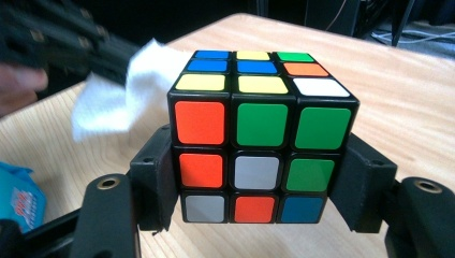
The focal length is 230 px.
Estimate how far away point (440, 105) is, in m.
0.23
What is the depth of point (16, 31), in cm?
12.2
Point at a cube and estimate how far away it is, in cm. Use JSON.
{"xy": [255, 135], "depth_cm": 7.3}
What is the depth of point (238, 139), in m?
0.07
